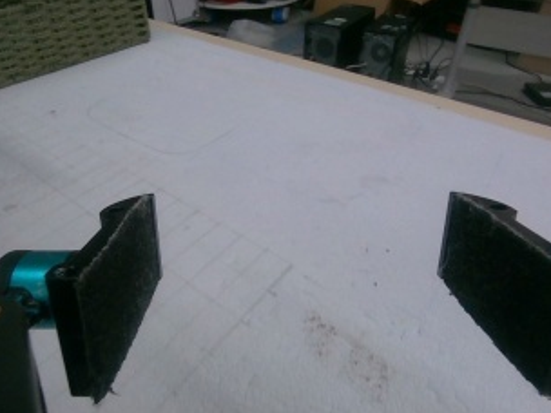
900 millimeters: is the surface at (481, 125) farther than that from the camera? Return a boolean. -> False
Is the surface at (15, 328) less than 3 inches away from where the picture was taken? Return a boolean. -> True
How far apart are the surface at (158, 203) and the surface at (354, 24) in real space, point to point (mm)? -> 1645
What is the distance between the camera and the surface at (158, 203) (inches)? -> 10.8
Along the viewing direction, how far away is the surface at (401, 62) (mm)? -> 1800
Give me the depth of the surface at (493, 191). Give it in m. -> 0.299
